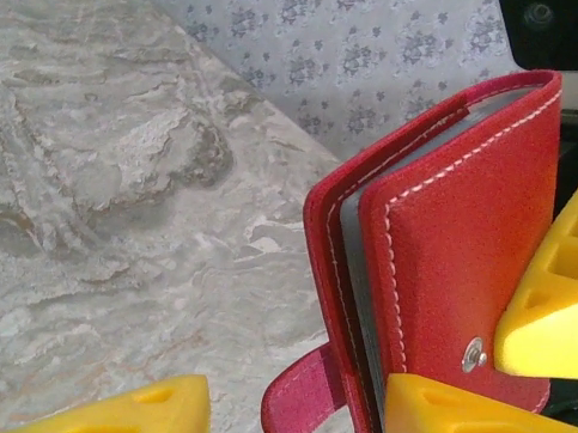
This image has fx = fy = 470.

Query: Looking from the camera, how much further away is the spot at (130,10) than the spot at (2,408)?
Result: 0.358 m behind.
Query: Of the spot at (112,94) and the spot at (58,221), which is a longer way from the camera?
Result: The spot at (112,94) is more distant.
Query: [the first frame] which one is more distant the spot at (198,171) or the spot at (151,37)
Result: It's the spot at (151,37).
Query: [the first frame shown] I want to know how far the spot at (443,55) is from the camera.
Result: Looks like 0.605 m.
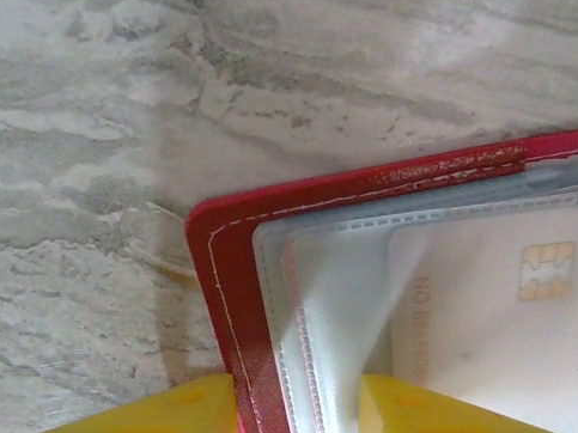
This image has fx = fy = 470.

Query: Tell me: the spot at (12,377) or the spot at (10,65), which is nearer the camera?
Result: Going with the spot at (10,65).
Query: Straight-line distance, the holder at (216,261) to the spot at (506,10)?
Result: Close to 0.060 m.
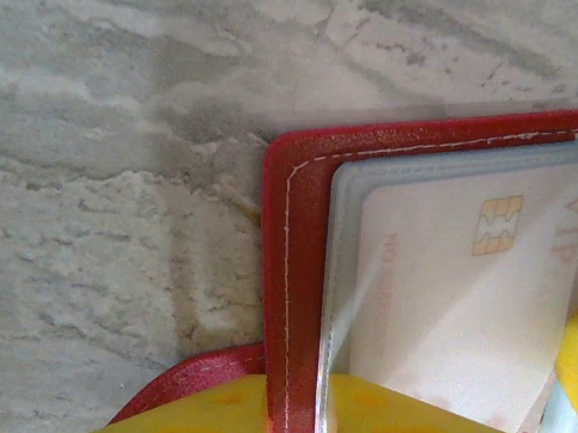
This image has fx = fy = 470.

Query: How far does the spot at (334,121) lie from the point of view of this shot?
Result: The camera is 0.074 m from the spot at (334,121).
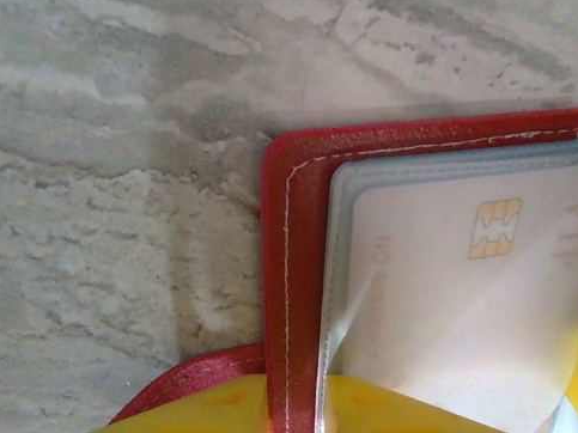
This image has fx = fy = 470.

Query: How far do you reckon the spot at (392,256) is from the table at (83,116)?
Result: I get 0.052 m.
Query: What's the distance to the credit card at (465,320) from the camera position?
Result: Estimated at 0.089 m.
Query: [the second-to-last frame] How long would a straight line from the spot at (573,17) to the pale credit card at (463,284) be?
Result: The distance is about 0.049 m.
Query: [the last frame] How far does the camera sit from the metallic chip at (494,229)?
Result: Somewhere near 0.083 m.
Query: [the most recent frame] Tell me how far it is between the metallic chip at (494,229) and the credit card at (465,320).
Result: Just about 0.019 m.
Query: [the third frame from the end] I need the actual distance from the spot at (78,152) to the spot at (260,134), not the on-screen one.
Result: Best guess: 0.028 m.
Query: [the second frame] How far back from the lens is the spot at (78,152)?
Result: Depth: 0.072 m.
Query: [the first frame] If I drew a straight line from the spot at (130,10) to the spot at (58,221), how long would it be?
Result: Somewhere around 0.383 m.
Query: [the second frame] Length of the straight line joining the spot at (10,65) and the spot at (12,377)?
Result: Straight line: 0.060 m.
